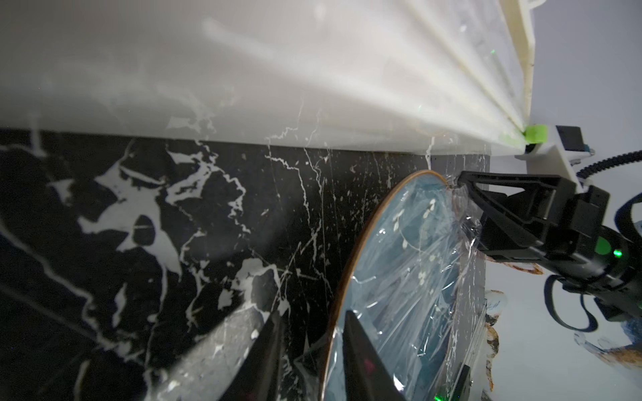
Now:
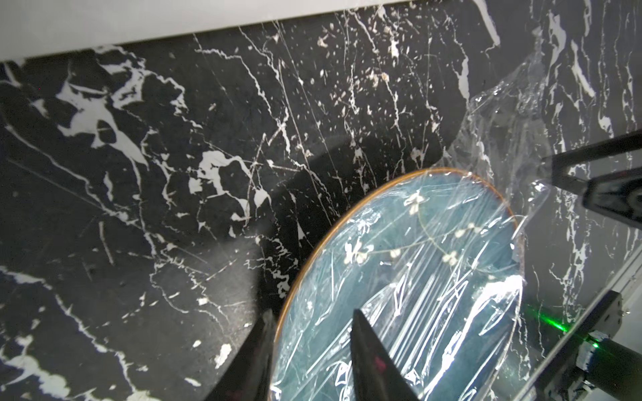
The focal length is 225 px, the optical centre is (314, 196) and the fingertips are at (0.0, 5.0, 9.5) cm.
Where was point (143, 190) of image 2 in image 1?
[164, 308]
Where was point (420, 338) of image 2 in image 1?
out of view
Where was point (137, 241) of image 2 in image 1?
[130, 385]
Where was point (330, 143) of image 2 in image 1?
[343, 254]
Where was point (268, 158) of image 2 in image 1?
[297, 267]
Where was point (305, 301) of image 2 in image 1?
out of view
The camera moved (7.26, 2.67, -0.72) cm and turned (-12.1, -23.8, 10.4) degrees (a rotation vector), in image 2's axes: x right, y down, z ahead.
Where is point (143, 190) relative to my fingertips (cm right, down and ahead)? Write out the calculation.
Same point in image 1: (164, 308)
Lens distortion: small
With the camera's turn undone = (164, 308) rotated by (12.1, 23.8, -10.4) degrees = (294, 255)
Parallax in x = 294 - 143 = 151 px
Pixels from centre = 294 - 314 = -20 px
Depth = (focal length · move right - pixels from centre · move ahead) / parallax = (225 · 7.26 - (-20) · (-0.72)) / 151 = (1633.5 - 14.4) / 151 = 1619.1 / 151 = 10.7 cm
Right of the camera = (x - centre x) · depth / focal length = (143 - 314) · 10.7 / 225 = -8.1 cm
Down from the camera = (y - centre y) · depth / focal length = (190 - 196) · 10.7 / 225 = -0.3 cm
Offset = (right, down, depth) - fingertips = (-8.1, -0.3, 10.7) - (0.0, 5.0, 9.5) = (-8.1, -5.3, 1.2) cm
Between the fingers? no
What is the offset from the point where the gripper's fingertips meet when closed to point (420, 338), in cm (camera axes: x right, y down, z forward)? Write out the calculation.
Same point in image 1: out of view, so can't triangulate
Depth by eye ≈ 17.6 cm
Right of the camera ≈ 8.3 cm
Down from the camera ≈ 10.4 cm
Offset = (right, down, depth) - fingertips = (8.3, 10.4, 17.6) - (0.0, 5.0, 9.5) = (8.3, 5.4, 8.1) cm
Between the fingers? no
